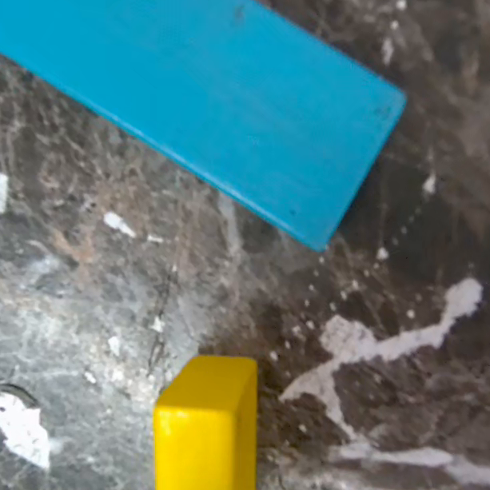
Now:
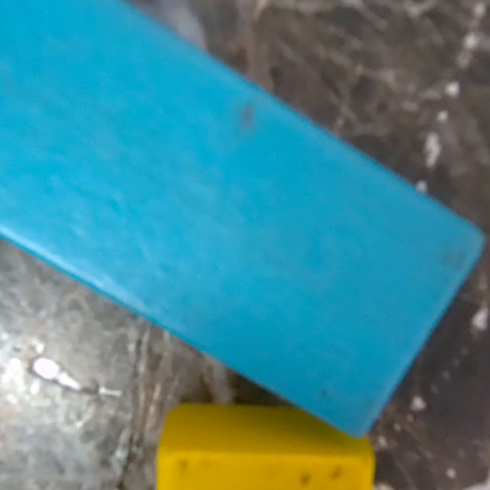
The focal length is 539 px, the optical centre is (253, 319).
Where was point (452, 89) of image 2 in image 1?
[400, 4]
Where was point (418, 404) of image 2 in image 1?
[382, 254]
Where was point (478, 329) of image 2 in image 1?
[428, 193]
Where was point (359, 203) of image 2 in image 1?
[315, 72]
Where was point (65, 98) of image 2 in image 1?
[126, 8]
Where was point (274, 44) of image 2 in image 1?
out of view
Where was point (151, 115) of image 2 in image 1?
[178, 16]
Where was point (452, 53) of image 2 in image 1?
out of view
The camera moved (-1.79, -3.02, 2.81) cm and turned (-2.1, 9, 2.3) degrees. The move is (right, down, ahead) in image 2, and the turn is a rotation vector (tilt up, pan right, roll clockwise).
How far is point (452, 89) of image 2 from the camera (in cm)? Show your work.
Match in image 1: (400, 4)
Lens distortion: small, but non-square pixels can throw off triangulation
Depth by eye ≈ 7.4 cm
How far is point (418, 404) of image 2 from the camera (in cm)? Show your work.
Match in image 1: (382, 254)
Lens distortion: small, but non-square pixels can throw off triangulation
Depth by eye ≈ 8.7 cm
